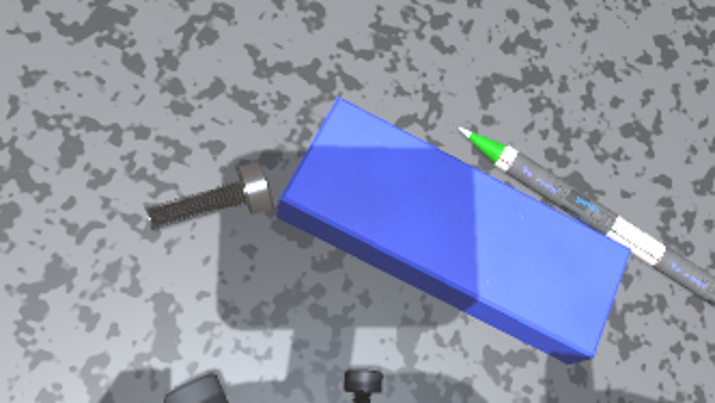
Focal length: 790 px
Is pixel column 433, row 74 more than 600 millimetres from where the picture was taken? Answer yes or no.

no

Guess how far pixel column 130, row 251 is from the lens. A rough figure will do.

245 millimetres

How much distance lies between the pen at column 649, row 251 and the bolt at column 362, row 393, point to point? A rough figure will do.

108 millimetres

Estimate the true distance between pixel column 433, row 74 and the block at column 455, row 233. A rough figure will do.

68 millimetres

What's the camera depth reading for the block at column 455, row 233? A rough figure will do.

237 millimetres

